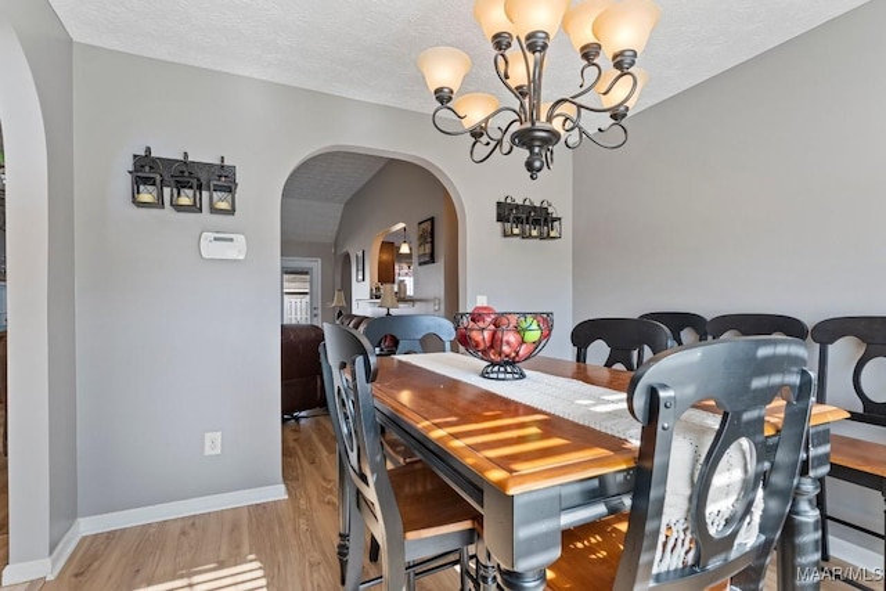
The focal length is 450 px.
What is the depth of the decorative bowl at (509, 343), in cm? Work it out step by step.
Endpoints: (455, 333), (552, 333)
Physical size: about 32.5 cm
Apparent size = 552 - 455 = 97 px
Depth = focal length * physical size / apparent size = 450 * 32.5 / 97 = 150.8 cm
